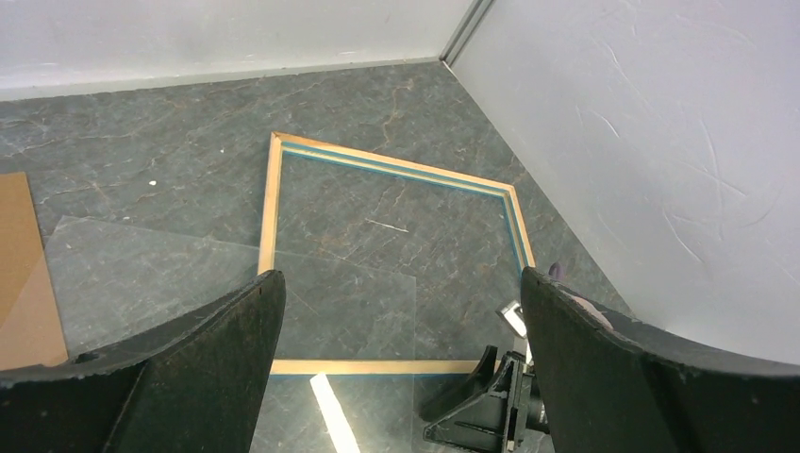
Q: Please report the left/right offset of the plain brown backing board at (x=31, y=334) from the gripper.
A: Left by 0.34 m.
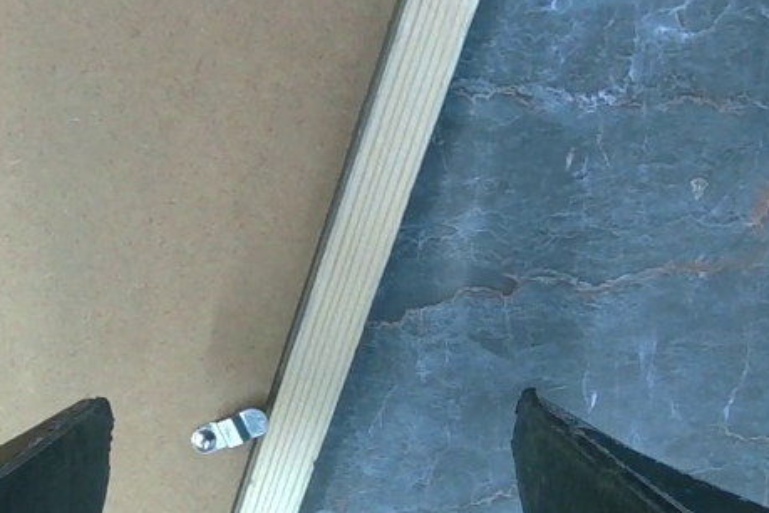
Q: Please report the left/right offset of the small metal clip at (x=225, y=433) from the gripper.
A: Left by 0.02 m.
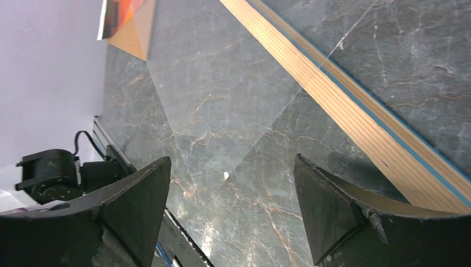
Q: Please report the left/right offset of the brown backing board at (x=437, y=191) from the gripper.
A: Right by 0.08 m.
